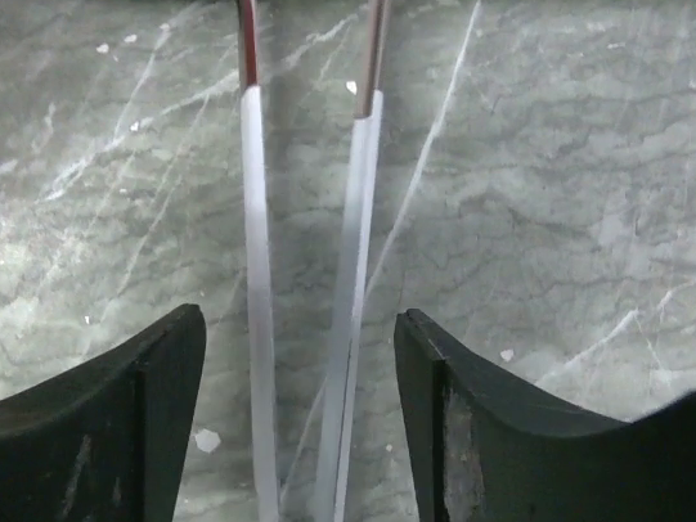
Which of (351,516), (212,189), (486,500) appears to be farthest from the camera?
(212,189)

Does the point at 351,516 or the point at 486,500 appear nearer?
the point at 486,500

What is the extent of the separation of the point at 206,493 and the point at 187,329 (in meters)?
0.061

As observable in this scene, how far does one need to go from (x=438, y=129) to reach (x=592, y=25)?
7.8 centimetres

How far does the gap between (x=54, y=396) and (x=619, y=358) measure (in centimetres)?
16.6

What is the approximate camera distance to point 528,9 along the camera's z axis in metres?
0.218

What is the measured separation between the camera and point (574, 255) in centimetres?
19.2

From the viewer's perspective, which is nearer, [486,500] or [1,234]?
[486,500]

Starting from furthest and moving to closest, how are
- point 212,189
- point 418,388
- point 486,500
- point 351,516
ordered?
point 212,189 → point 351,516 → point 418,388 → point 486,500

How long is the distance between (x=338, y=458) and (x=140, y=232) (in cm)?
9.7

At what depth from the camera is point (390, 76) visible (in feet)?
0.675

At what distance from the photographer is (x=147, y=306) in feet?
0.581

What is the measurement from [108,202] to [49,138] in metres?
0.033

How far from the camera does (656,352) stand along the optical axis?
0.185 m

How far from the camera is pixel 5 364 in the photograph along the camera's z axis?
169 millimetres

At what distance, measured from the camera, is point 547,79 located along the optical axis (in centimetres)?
21.0

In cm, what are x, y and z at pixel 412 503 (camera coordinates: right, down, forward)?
(1.9, 7.2, 16.8)

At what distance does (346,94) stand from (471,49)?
2.03 inches

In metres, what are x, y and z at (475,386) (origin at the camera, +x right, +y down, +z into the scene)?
(0.020, 0.020, 0.091)

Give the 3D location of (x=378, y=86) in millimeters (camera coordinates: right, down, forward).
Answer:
(11, -64, 204)

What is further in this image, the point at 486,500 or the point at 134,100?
the point at 134,100

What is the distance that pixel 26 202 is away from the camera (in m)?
0.183

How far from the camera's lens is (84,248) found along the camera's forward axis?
0.593ft
